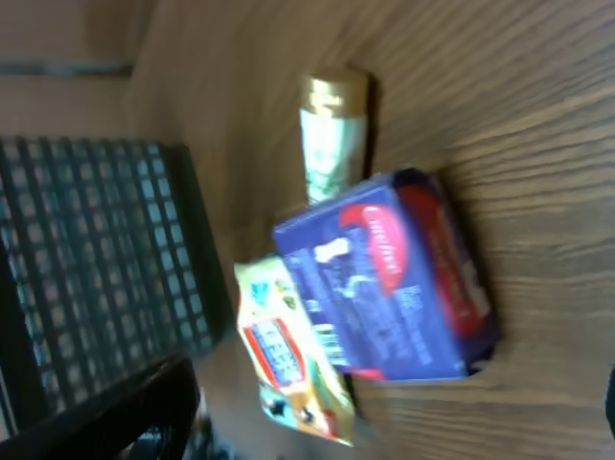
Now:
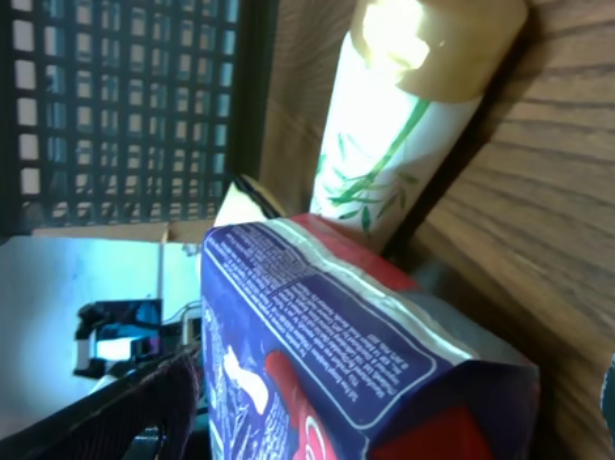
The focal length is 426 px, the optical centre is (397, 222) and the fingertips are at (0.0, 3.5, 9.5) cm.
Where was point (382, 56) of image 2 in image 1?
[321, 108]
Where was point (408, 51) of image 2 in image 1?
[331, 101]
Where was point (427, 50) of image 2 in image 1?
[338, 98]
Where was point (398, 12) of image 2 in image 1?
[321, 89]
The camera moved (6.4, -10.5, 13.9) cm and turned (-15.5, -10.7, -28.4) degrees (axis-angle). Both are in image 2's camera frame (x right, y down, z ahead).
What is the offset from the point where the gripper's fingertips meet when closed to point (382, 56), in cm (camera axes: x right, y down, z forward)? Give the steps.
Match in image 1: (321, 108)
Lens distortion: small
Corrected for the turn = (321, 108) rotated by (15.5, 10.7, 28.4) degrees = (496, -30)
Disparity in x = 496 - 382 = 114 px
Pixels from centre = 496 - 397 = 99 px
Depth = (focal length * move right - pixels from centre * move ahead) / disparity = (426 * 6.4 - 99 * 13.9) / 114 = (2726.4 - 1376.1) / 114 = 1350.3 / 114 = 11.8 cm
Right of the camera = (x - centre x) * depth / focal length = (382 - 397) * 11.8 / 426 = -0.4 cm
Down from the camera = (y - centre y) * depth / focal length = (56 - 222) * 11.8 / 426 = -4.6 cm
Offset = (right, down, depth) - fingertips = (-0.4, -4.6, 11.8) - (0.0, 3.5, 9.5) = (-0.4, -8.1, 2.3) cm
If I closed now, would that point be between the fingertips? no
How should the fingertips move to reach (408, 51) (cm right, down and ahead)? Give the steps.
Match in image 1: (331, 101)
Lens distortion: small
Corrected for the turn = (331, 101) rotated by (15.5, 10.7, 28.4) degrees = (510, -33)
Disparity in x = 510 - 408 = 102 px
Pixels from centre = 510 - 397 = 113 px
Depth = (focal length * move right - pixels from centre * move ahead) / disparity = (426 * 6.4 - 113 * 13.9) / 102 = (2726.4 - 1570.7) / 102 = 1155.7 / 102 = 11.3 cm
Right of the camera = (x - centre x) * depth / focal length = (408 - 397) * 11.3 / 426 = 0.3 cm
Down from the camera = (y - centre y) * depth / focal length = (51 - 222) * 11.3 / 426 = -4.5 cm
Offset = (right, down, depth) - fingertips = (0.3, -4.5, 11.3) - (0.0, 3.5, 9.5) = (0.3, -8.0, 1.8) cm
If I closed now, would that point be between the fingertips? no
